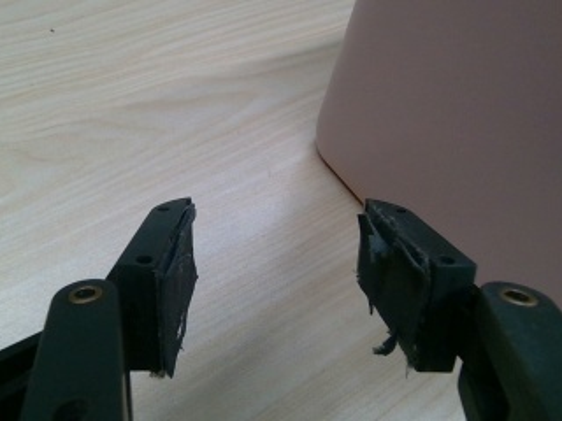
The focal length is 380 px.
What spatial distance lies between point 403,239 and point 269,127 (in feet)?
0.411

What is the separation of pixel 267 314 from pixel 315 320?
18 millimetres

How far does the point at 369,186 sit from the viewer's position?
16.6cm

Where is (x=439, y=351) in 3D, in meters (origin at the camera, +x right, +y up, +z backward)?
(0.032, -0.028, -0.079)

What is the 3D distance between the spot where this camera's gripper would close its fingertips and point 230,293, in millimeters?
43

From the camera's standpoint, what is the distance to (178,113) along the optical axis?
190 millimetres

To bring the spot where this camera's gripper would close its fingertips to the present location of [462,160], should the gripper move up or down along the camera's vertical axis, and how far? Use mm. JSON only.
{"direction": "up", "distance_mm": 23}

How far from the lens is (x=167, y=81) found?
202 mm

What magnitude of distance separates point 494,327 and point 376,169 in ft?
0.321

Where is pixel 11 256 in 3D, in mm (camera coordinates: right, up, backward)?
(-102, -18, -135)

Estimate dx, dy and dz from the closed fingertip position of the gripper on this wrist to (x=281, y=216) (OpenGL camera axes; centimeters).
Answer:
(0.1, 0.5, -5.3)

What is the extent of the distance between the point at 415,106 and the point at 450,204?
0.116 ft

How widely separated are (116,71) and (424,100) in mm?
159

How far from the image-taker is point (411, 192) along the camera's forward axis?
147 mm

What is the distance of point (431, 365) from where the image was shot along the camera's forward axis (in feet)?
0.263

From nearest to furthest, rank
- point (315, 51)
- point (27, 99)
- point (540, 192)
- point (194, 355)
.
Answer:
point (540, 192)
point (194, 355)
point (27, 99)
point (315, 51)

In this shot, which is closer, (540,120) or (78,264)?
(540,120)

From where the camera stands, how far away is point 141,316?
0.071 m

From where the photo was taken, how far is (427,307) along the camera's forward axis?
7.7 cm

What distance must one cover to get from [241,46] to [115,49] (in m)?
0.074

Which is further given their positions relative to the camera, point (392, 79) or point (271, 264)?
point (271, 264)

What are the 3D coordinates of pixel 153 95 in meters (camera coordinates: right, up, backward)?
(-0.067, 0.060, -0.194)

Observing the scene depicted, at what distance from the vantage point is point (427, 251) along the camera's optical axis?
8.0cm

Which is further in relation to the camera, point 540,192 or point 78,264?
point 78,264

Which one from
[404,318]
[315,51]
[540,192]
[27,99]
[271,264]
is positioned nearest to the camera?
[404,318]

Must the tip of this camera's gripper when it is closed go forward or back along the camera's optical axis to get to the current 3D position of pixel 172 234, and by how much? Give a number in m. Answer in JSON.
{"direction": "back", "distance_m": 0.031}

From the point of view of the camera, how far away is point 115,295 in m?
0.065
